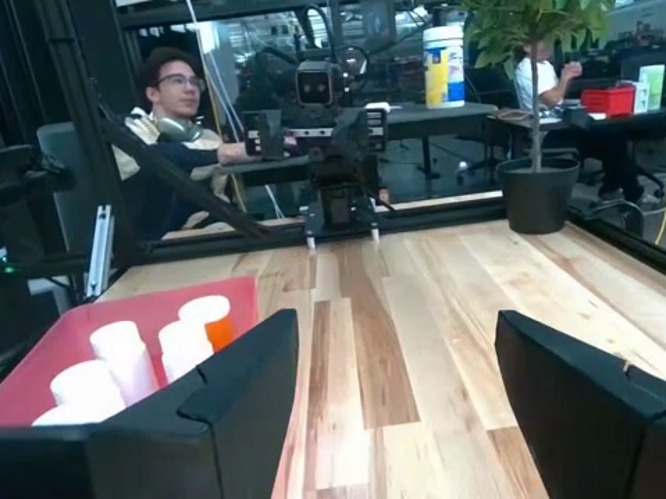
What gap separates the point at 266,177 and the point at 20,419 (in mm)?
1002

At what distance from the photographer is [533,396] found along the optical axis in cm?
8.4

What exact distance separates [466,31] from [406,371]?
0.513m

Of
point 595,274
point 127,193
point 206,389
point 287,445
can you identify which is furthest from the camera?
point 127,193

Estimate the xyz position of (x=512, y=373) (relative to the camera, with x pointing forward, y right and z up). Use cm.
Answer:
(9.3, 3.8, -2.6)

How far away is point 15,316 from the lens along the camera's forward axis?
2265 millimetres

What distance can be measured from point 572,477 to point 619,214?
2.235 feet

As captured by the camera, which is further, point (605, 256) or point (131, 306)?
point (605, 256)

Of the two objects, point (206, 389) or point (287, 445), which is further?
point (287, 445)

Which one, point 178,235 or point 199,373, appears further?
point 178,235

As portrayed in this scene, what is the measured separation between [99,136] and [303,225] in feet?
1.127

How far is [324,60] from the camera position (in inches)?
23.27

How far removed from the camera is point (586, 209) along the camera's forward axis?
0.664 metres

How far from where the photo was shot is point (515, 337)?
0.091 meters

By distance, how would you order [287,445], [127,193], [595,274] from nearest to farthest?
[287,445] < [595,274] < [127,193]

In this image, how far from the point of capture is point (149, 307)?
477 mm

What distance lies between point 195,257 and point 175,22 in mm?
3196

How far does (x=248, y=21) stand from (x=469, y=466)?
367.3 centimetres

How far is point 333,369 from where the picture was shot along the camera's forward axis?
0.420 metres

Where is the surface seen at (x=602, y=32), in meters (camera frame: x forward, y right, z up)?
(0.579, 0.363, 0.292)

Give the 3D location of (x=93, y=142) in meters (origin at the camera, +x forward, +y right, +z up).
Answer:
(0.698, -0.359, 0.161)

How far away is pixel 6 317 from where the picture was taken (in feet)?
7.327

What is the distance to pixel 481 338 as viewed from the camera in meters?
0.431
